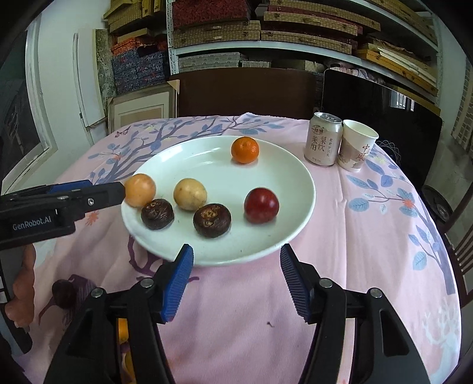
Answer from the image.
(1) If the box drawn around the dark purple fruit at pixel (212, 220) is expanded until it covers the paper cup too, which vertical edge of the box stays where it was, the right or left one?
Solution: left
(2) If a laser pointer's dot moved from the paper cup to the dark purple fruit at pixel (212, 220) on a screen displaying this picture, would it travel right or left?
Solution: left
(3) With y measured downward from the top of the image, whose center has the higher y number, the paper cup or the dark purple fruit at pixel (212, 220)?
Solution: the dark purple fruit
